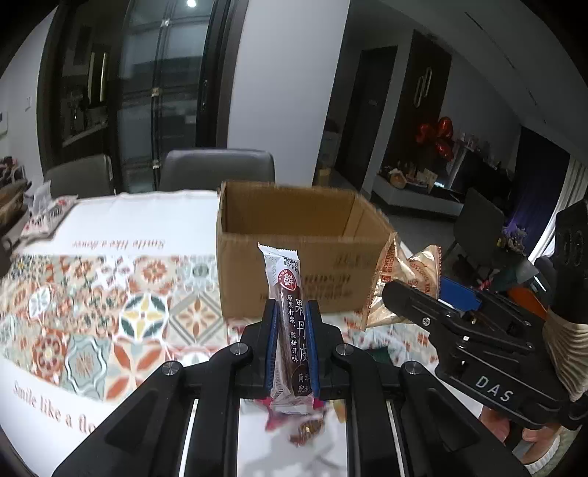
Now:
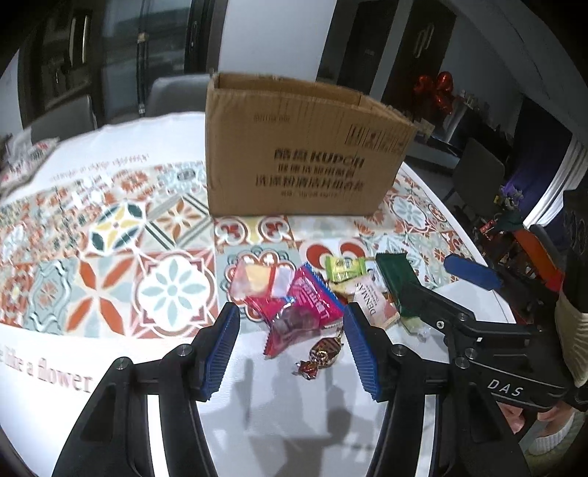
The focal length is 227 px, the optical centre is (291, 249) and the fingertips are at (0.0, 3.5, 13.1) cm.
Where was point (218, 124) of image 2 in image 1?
[228, 260]
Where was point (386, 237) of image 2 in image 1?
[372, 330]
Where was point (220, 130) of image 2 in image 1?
[229, 264]
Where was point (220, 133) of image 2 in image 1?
[229, 266]
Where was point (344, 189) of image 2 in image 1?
[334, 297]
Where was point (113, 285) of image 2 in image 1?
[146, 369]
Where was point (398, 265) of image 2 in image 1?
[379, 356]
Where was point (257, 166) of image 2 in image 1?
[260, 288]
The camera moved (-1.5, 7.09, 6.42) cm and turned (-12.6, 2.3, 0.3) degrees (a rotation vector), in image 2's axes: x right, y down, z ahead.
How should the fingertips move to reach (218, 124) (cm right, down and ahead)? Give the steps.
Same point in image 1: (228, 260)
Lens distortion: too large to triangulate
Depth ≈ 16.9 cm
Right of the camera ≈ -6.3 cm
Down from the camera ≈ -10.9 cm
From the fingertips = (right, down, depth) - fingertips = (-6.3, -10.9, 16.9) - (0.0, 3.5, 13.1) = (-6.3, -14.4, 3.8) cm
Between the fingers? no
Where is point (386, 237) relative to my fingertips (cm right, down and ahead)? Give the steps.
Same point in image 1: (372, 330)
Lens distortion: too large to triangulate
Depth ≈ 30.0 cm
Right of the camera ≈ 13.4 cm
Down from the camera ≈ -1.7 cm
From the fingertips = (right, down, depth) - fingertips = (13.4, -1.7, 30.0) - (0.0, 3.5, 13.1) = (13.4, -5.2, 16.9) cm
Between the fingers? no
